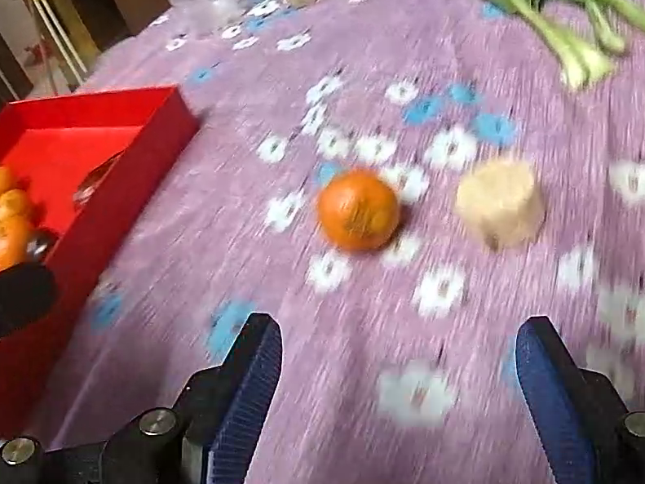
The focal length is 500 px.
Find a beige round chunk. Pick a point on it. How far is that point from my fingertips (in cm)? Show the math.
Where the fingertips would meet: at (400, 330), depth ≈ 12.9 cm
Beige round chunk: at (501, 202), depth ≈ 17.6 cm
Ahead = object depth − fingertip depth = 17.6 − 12.9 = 4.7 cm
Right of the fingertips ≈ 3.6 cm
Down from the fingertips ≈ -3.3 cm
Total distance = √(ahead² + right² + down²) = √(4.7² + 3.6² + (-3.3)²) = 6.8 cm
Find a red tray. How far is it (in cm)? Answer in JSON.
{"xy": [47, 140], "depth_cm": 35.2}
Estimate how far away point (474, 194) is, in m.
0.185
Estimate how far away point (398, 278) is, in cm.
19.3
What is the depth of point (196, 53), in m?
0.405
